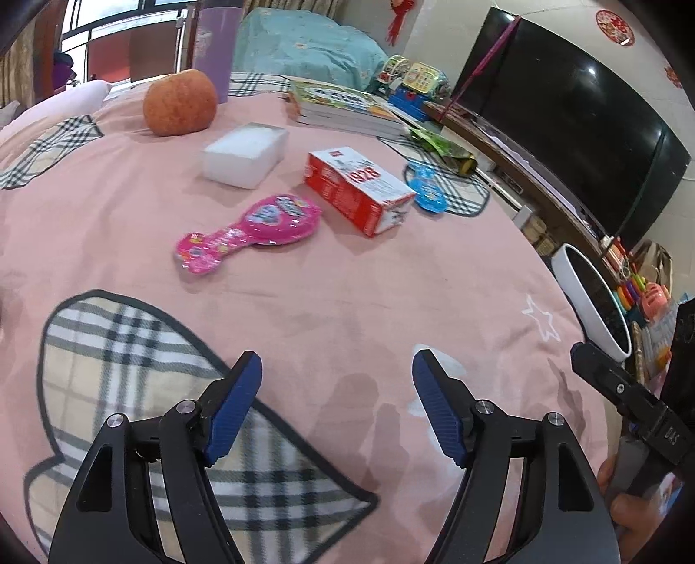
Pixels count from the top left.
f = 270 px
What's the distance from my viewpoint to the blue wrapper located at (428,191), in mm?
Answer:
248 mm
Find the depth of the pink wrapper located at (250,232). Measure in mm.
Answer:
158 mm
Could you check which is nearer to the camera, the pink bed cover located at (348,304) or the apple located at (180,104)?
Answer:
the pink bed cover
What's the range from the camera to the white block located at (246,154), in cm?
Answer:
17.3 cm
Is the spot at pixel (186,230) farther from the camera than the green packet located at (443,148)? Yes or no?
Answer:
no
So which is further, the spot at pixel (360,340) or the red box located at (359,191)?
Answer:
the red box located at (359,191)
